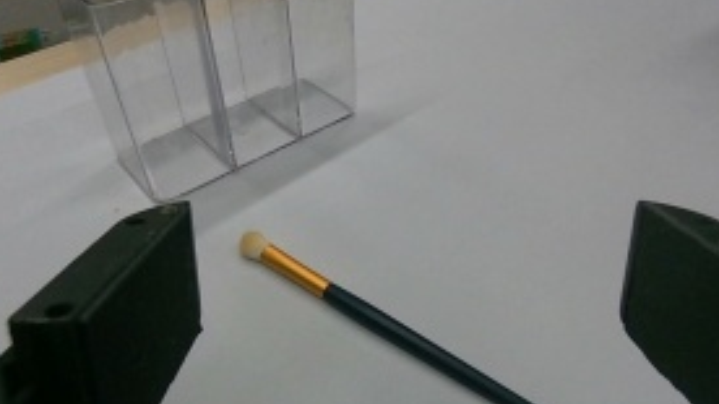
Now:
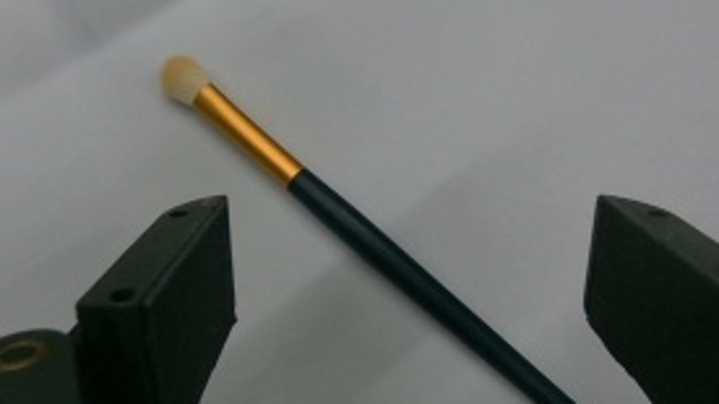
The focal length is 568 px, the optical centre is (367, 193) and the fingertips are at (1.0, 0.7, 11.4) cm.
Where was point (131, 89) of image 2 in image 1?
[220, 254]
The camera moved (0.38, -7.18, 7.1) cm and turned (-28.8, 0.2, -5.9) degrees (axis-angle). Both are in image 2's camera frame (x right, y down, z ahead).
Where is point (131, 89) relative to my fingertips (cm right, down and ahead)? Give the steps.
Match in image 1: (220, 254)
Lens distortion: small
Corrected for the turn = (220, 254) rotated by (28.8, -0.2, 5.9) degrees = (215, -62)
Parallax in y = -62 − 89 = -151 px
Pixels from centre = -62 − 193 = -255 px
Depth = (focal length × move down − pixels from centre × move ahead) ÷ parallax = (568 × (-7.18) − (-255) × 7.1) ÷ (-151) = (-4078.24 − (-1810.5)) ÷ (-151) = -2267.74 ÷ (-151) = 15.0 cm
Right of the camera = (x − centre x) × depth ÷ focal length = (131 − 367) × 15.0 ÷ 568 = -6.2 cm
Down from the camera = (y − centre y) × depth ÷ focal length = (89 − 193) × 15.0 ÷ 568 = -2.7 cm
Offset = (right, down, depth) − fingertips = (-6.2, -2.7, 15.0) − (1.0, 0.7, 11.4) = (-7.2, -3.4, 3.6) cm
Is that point where the fingertips would close? no
